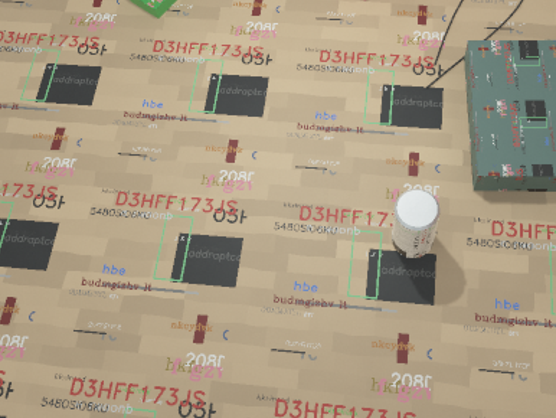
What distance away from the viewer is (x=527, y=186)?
124.1 cm

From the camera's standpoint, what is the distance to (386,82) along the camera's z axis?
53.71 inches

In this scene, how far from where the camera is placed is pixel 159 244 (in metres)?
1.284

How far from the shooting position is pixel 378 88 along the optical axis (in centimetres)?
136.1

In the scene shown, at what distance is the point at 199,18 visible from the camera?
1459 millimetres

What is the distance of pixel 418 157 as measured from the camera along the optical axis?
1.300 m

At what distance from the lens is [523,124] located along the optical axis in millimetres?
1242

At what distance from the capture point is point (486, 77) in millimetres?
1284

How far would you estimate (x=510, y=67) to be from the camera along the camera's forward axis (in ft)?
4.223
